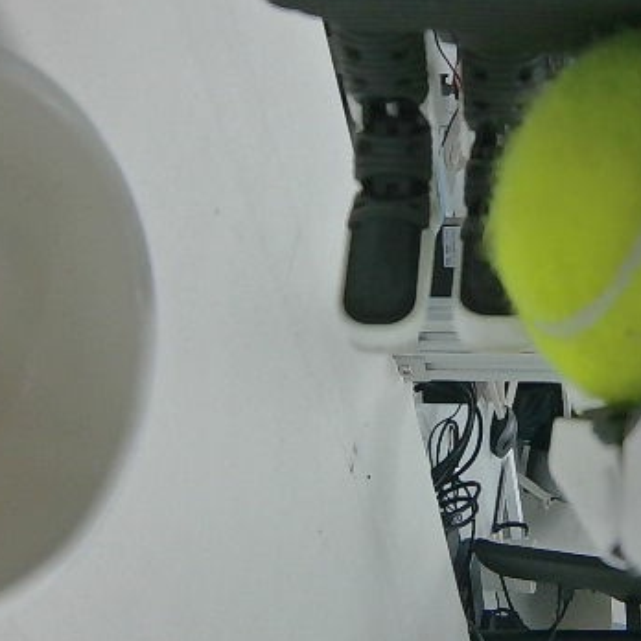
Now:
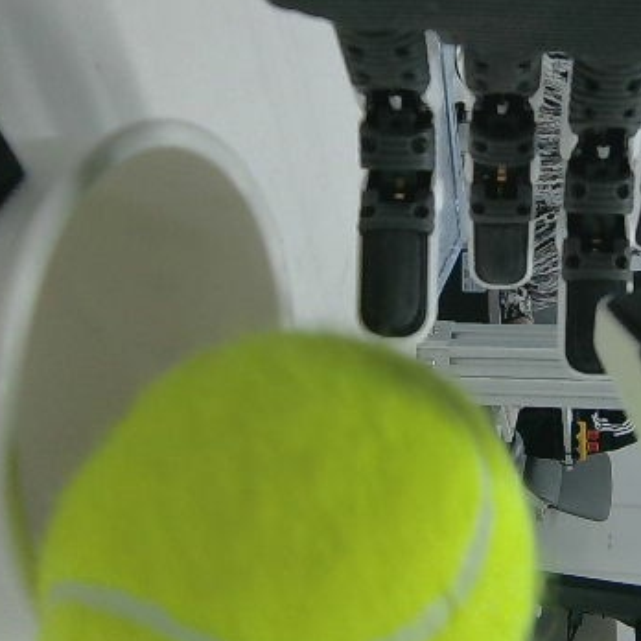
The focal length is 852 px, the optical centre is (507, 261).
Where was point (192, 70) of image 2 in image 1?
[100, 25]
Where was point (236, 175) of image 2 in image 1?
[73, 116]
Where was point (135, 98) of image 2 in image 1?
[28, 52]
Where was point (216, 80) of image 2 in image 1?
[131, 36]
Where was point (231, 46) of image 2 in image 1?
[148, 1]
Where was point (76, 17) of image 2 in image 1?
out of view
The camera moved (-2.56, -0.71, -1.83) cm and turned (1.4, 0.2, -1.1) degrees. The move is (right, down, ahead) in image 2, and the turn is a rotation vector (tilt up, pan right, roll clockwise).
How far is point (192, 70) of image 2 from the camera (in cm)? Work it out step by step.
Match in image 1: (100, 25)
Lens distortion: small
Corrected for the turn = (100, 25) rotated by (-1.4, -0.2, 1.1) degrees = (103, 39)
Parallax in x = 103 - 192 = -89 px
Pixels from centre = 103 - 507 = -404 px
Depth = (focal length * move right - pixels from centre * move ahead) / parallax = (852 * (-2.56) - (-404) * (-1.83)) / (-89) = (-2181.12 - 739.32) / (-89) = -2920.44 / (-89) = 32.8 cm
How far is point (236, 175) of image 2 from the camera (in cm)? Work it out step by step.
Match in image 1: (73, 116)
Lens distortion: small
Corrected for the turn = (73, 116) rotated by (-1.4, -0.2, 1.1) degrees = (74, 129)
Parallax in x = 74 - 236 = -162 px
Pixels from centre = 74 - 507 = -433 px
Depth = (focal length * move right - pixels from centre * move ahead) / parallax = (852 * (-2.56) - (-433) * (-1.83)) / (-162) = (-2181.12 - 792.39) / (-162) = -2973.51 / (-162) = 18.4 cm
